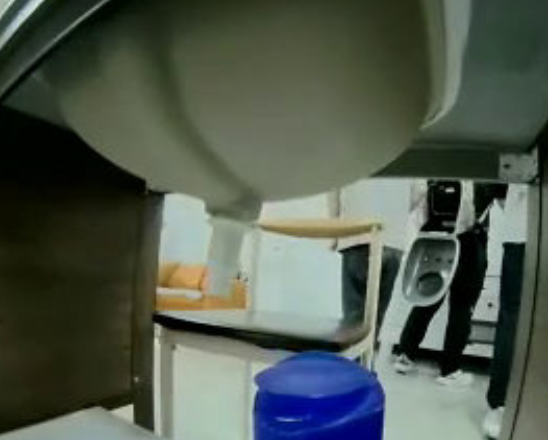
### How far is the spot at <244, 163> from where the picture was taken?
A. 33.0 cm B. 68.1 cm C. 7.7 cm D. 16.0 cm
A

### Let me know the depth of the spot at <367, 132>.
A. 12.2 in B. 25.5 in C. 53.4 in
A

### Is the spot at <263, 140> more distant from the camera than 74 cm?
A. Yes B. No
B

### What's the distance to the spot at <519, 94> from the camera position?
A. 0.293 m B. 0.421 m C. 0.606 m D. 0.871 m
A

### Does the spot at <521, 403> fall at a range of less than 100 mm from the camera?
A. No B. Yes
A

